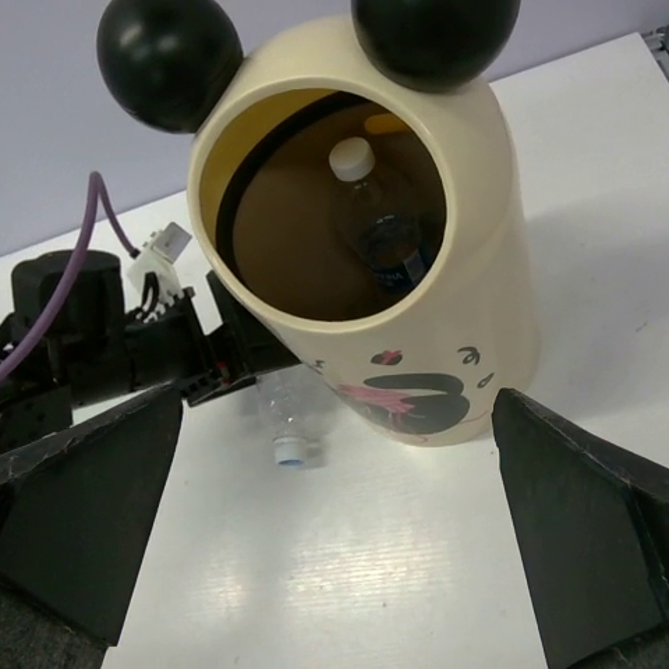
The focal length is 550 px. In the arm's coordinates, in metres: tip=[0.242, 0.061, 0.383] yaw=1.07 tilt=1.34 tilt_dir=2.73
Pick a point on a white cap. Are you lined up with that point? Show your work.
White cap: pixel (350, 159)
Where the gripper would land if it went straight down: (499, 535)
Error right in the image ≈ -0.051 m
Error up in the image ≈ 0.229 m
Image right, in the arm's axes = (cos(yaw), sin(yaw)) = (cos(1.07), sin(1.07)) = (0.480, 0.877)
Image up, in the arm's axes = (-sin(yaw), cos(yaw)) = (-0.877, 0.480)
Move = error right × image right + error up × image up = -0.051 × (0.480, 0.877) + 0.229 × (-0.877, 0.480) = (-0.225, 0.065) m
New position = tip + move = (0.242, 0.061) + (-0.225, 0.065) = (0.017, 0.126) m
Length of the move = √((-0.225)² + 0.065²) = 0.234 m
Lined up (within 0.02 m)? 0.234 ≥ 0.02, so no
